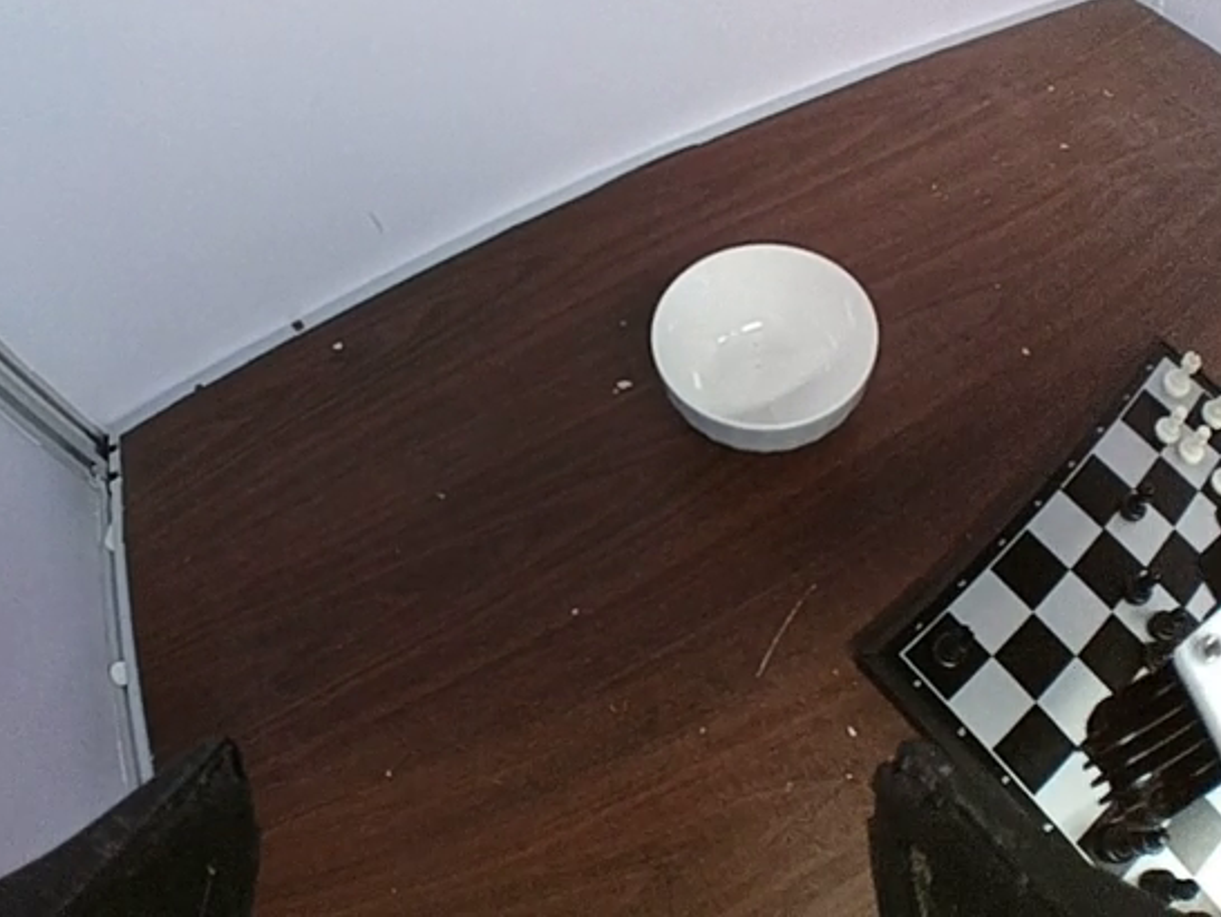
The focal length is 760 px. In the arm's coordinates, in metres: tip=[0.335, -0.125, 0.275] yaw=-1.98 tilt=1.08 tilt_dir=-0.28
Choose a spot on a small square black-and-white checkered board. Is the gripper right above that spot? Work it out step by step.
Small square black-and-white checkered board: at (1040, 602)
Going straight down, the gripper lands at: (694, 855)
Offset right in the image ≈ 0.180 m
Offset up in the image ≈ 0.093 m
Image right, in the arm's axes = (cos(yaw), sin(yaw)) = (cos(-1.98), sin(-1.98)) = (-0.398, -0.917)
Image up, in the arm's axes = (-sin(yaw), cos(yaw)) = (0.917, -0.398)
Move = offset right × image right + offset up × image up = 0.180 × (-0.398, -0.917) + 0.093 × (0.917, -0.398) = (0.014, -0.202) m
Goal = tip + move = (0.335, -0.125) + (0.014, -0.202) = (0.349, -0.327) m
Length of the move = √(0.014² + (-0.202)²) = 0.202 m
Lined up (within 0.02 m)? 0.202 ≥ 0.02, so no
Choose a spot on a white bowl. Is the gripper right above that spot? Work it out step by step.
White bowl: at (763, 334)
Going straight down, the gripper lands at: (694, 855)
Offset right in the image ≈ 0.062 m
Offset up in the image ≈ 0.269 m
Image right, in the arm's axes = (cos(yaw), sin(yaw)) = (cos(-1.98), sin(-1.98)) = (-0.398, -0.917)
Image up, in the arm's axes = (-sin(yaw), cos(yaw)) = (0.917, -0.398)
Move = offset right × image right + offset up × image up = 0.062 × (-0.398, -0.917) + 0.269 × (0.917, -0.398) = (0.222, -0.164) m
Goal = tip + move = (0.335, -0.125) + (0.222, -0.164) = (0.557, -0.289) m
Length of the move = √(0.222² + (-0.164)²) = 0.276 m
Lined up (within 0.02 m)? 0.276 ≥ 0.02, so no
